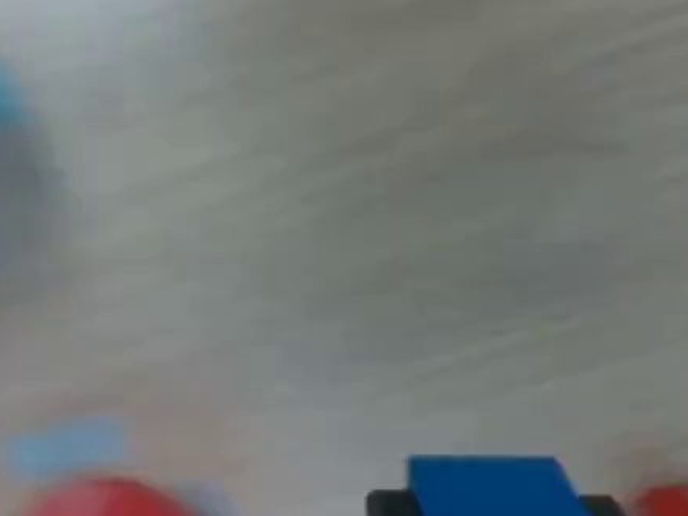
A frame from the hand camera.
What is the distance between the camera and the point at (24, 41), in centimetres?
Roughly 31.3 cm.

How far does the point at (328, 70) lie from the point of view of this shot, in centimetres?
Roughly 31.6 cm.

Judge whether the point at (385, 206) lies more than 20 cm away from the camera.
Yes.

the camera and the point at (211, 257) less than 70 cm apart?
Yes.

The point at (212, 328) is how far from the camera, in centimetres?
Roughly 34.4 cm.

